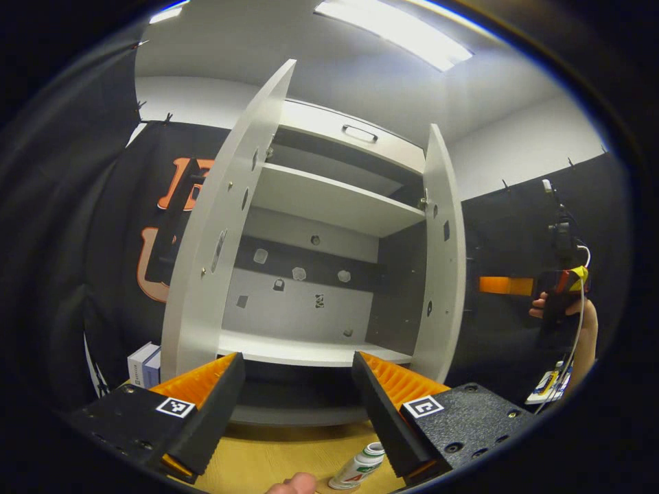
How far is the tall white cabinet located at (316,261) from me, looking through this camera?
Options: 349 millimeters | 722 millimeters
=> 722 millimeters
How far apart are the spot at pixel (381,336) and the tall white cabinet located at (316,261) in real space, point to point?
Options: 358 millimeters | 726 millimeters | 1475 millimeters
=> 358 millimeters
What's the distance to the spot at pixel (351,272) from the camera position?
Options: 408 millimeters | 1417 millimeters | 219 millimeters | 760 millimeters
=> 760 millimeters
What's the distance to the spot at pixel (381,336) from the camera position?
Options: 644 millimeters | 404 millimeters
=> 644 millimeters
